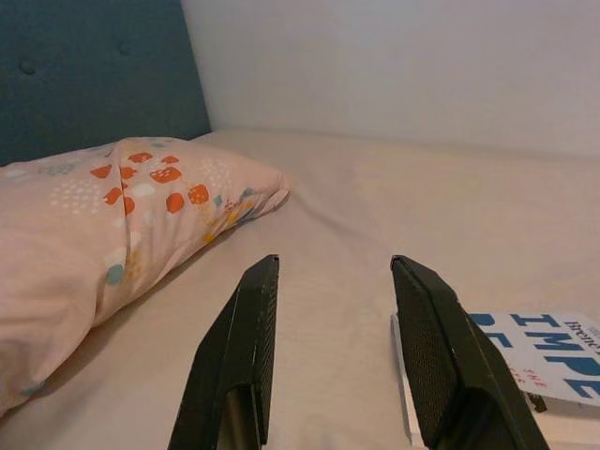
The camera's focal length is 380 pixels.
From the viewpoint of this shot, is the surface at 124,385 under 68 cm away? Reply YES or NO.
YES
